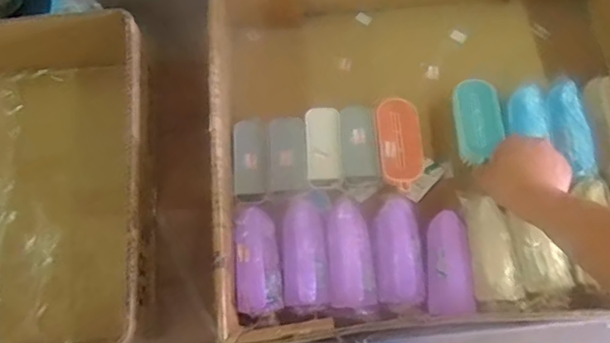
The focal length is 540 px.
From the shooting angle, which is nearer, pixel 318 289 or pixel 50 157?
pixel 318 289

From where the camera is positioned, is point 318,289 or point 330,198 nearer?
point 318,289

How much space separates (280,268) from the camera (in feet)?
2.294

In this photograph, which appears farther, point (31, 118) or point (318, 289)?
point (31, 118)

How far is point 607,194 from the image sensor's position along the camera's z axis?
2.229 feet

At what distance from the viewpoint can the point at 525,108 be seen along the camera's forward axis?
741 millimetres

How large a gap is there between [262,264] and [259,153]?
0.523 ft

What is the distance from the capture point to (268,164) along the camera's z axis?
2.457ft

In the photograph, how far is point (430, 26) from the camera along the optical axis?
83.8cm

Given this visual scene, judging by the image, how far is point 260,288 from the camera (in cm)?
66.6

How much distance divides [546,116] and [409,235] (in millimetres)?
251

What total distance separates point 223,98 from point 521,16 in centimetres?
47.9

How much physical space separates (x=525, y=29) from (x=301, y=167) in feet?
1.350

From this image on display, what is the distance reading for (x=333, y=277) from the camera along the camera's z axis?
689 millimetres

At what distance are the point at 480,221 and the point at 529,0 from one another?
0.367m

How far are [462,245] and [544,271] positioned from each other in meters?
0.102

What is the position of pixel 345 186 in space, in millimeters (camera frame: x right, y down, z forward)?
(55, 21, 731)

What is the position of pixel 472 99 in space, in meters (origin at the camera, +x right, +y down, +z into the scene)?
(0.235, -0.102, 0.756)

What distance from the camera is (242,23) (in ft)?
2.677

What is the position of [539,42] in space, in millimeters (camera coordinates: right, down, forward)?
(362, -199, 828)

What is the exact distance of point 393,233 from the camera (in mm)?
681
